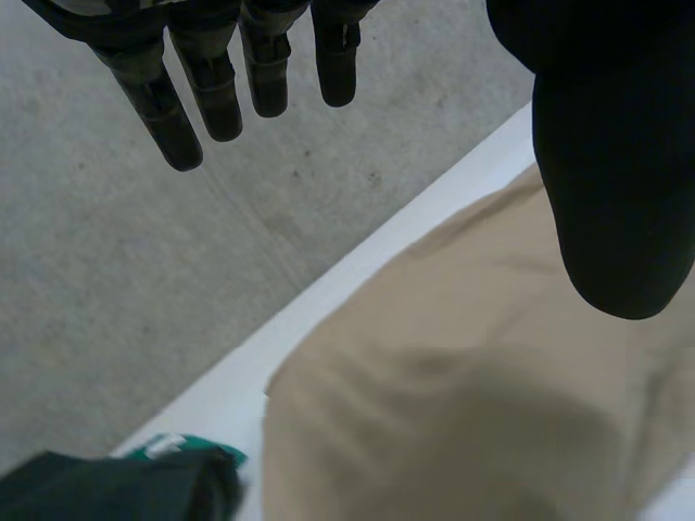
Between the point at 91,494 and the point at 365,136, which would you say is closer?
the point at 91,494

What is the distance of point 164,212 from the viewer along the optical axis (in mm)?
582

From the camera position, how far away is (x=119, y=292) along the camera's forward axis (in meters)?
0.559

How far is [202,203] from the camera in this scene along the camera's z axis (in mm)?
603

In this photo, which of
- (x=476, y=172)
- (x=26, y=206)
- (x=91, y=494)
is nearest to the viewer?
(x=91, y=494)

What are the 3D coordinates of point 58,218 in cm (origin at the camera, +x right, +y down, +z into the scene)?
(-36.4, -5.7, 53.0)

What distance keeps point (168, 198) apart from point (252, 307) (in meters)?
0.194

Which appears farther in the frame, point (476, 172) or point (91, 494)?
point (476, 172)

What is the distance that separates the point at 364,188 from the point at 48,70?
45.6 cm

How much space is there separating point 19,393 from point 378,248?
49.0 cm

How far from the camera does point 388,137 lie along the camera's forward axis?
73.1 cm

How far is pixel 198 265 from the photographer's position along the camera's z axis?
601 millimetres

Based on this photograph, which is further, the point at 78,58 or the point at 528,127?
the point at 528,127

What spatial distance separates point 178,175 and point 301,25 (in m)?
0.308

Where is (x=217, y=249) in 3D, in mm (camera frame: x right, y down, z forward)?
(-188, -22, 612)

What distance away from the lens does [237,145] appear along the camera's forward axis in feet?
2.047

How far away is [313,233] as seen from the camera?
2.211ft

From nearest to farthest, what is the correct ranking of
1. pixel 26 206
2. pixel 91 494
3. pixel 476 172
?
pixel 91 494, pixel 26 206, pixel 476 172

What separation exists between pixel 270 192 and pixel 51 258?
29.7 centimetres

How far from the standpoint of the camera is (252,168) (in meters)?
0.633

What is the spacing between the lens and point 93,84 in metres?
0.546

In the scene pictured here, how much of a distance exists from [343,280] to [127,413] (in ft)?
1.107

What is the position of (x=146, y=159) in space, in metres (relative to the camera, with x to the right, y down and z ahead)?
(-0.273, -0.142, 0.572)
